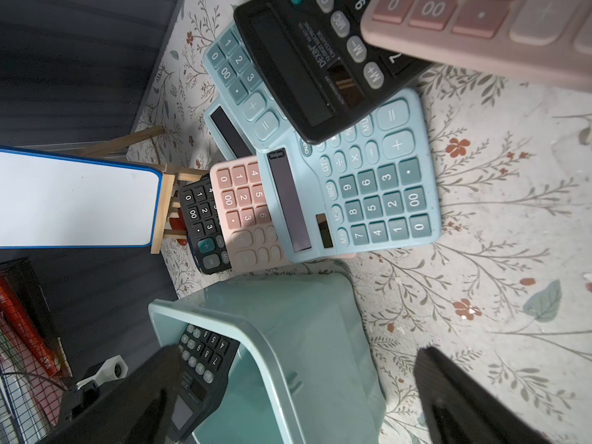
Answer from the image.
The end effector points straight at the pale teal storage box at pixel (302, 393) after shifting 0.1 centimetres right and 10.3 centimetres down.
The end effector points straight at the pink calculator at pixel (586, 45) after shifting 10.6 centimetres right and 10.0 centimetres up.
The fingertips would draw even with the black calculator at pixel (197, 199) after a forward move of 24.5 centimetres.
The side of the gripper that the black calculator at pixel (197, 199) is on is the left.
The axial distance from the jaws to the pale teal storage box is 4.8 centimetres.
Looking down the gripper's axis, the fingertips are behind the pink calculator at pixel (586, 45) by 4.8 centimetres.
